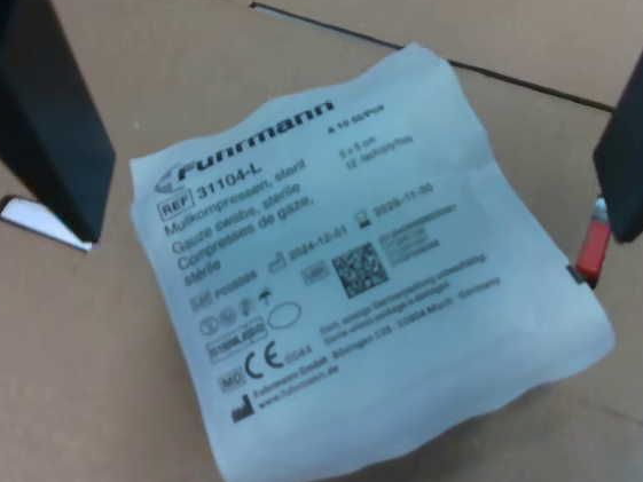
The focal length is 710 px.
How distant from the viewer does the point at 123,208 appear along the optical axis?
17.0 cm

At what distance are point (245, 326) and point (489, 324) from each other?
0.042 metres

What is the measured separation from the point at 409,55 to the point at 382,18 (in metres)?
0.052

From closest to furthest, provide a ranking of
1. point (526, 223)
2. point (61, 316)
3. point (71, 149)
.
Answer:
1. point (71, 149)
2. point (526, 223)
3. point (61, 316)

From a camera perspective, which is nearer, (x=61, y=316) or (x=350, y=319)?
(x=350, y=319)

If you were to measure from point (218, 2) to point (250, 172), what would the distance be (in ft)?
0.271

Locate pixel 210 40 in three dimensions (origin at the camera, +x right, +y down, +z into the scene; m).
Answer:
(-0.030, -0.055, 0.193)

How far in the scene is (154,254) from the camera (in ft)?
0.449

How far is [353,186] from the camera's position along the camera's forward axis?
131 millimetres

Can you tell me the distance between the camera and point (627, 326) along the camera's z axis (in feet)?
0.501

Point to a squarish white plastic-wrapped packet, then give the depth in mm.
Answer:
[400,346], 121 mm

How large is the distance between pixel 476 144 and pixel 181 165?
0.193 feet

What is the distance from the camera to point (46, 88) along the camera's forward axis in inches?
3.78

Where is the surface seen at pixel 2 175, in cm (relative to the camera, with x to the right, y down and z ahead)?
(-7.8, -1.6, 17.5)

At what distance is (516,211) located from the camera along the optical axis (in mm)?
127

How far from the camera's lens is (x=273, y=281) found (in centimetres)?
12.7

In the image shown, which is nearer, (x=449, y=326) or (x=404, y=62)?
(x=449, y=326)

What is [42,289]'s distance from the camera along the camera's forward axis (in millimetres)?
162
